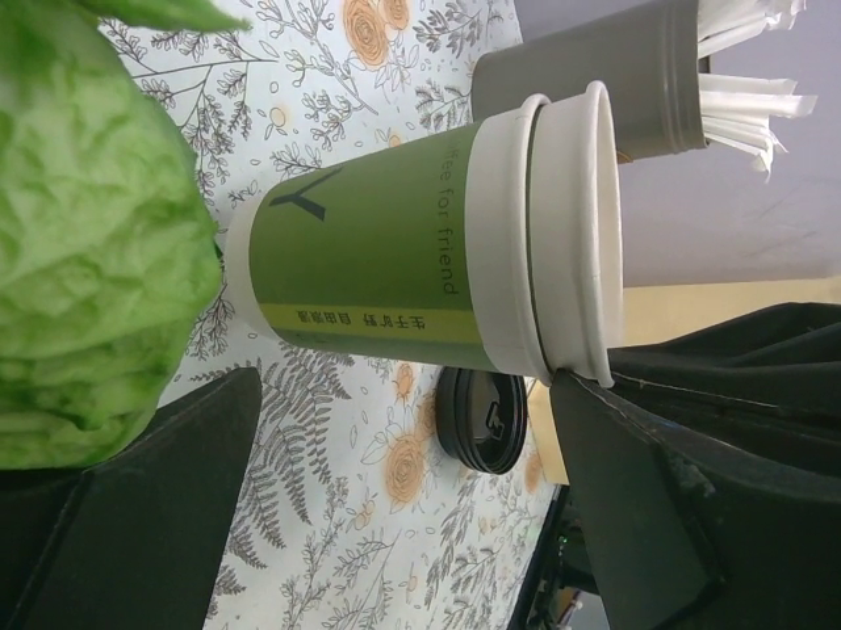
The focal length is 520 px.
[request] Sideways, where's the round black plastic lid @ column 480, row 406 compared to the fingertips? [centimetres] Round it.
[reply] Estimate: 5 cm right.
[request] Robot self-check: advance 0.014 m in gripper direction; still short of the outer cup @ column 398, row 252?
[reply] yes
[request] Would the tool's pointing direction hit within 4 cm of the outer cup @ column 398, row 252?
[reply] yes
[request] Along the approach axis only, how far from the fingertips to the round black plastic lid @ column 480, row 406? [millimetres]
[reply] 106 mm in the pointing direction.
